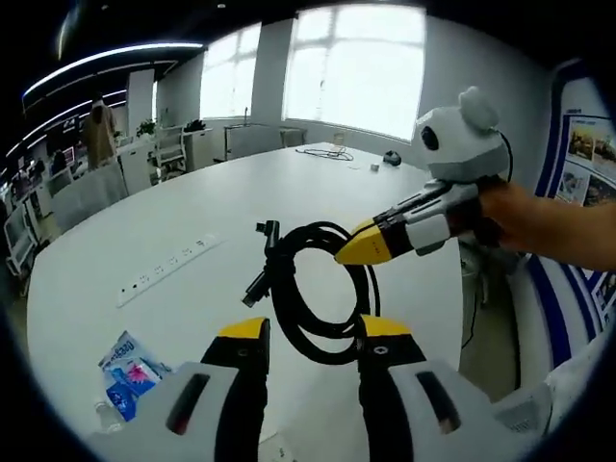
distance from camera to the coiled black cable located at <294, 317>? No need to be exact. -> About 11 centimeters.
